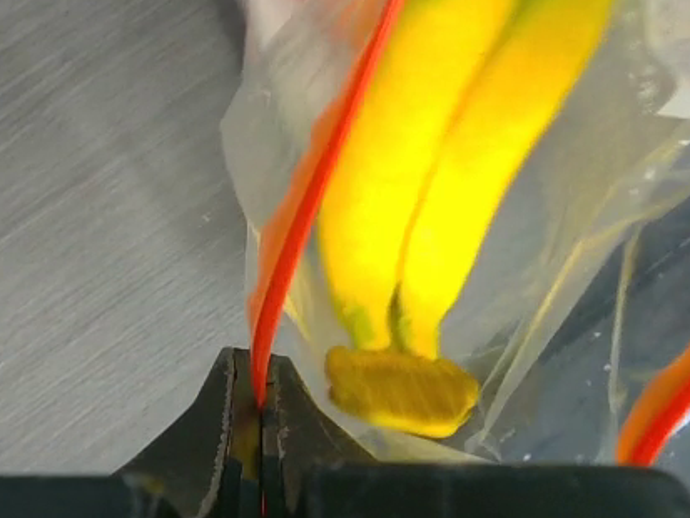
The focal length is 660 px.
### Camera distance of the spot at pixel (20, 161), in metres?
Approximately 0.310 metres

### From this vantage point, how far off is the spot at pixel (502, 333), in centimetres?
Approximately 47.6 centimetres

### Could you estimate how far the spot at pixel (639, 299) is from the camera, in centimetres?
Approximately 51.5 centimetres

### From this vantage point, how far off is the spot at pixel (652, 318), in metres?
Approximately 0.522 metres

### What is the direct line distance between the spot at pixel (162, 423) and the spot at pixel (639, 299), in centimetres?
Approximately 36.1 centimetres

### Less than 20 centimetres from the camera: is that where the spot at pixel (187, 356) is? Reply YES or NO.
NO

